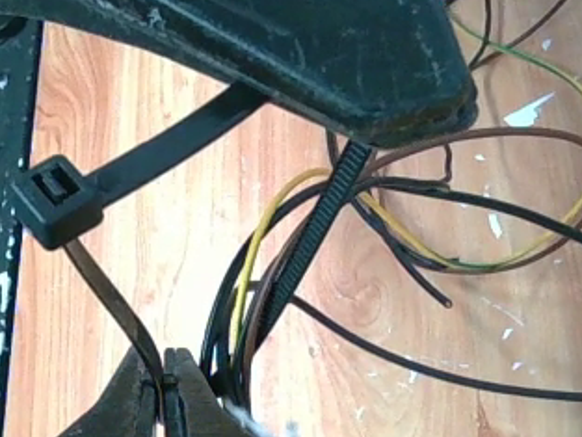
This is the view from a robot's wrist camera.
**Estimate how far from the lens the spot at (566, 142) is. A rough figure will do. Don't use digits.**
twenty-seven centimetres

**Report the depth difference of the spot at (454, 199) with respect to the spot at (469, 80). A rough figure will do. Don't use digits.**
nineteen centimetres

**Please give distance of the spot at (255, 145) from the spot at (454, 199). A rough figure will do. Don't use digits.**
nine centimetres

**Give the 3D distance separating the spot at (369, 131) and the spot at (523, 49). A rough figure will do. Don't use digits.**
twenty-two centimetres

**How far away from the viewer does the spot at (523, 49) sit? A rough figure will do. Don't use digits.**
twenty-eight centimetres

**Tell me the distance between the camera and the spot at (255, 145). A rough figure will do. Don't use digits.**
thirty-one centimetres

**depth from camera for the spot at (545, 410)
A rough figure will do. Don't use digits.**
twenty-four centimetres

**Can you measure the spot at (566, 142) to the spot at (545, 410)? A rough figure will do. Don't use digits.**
nine centimetres

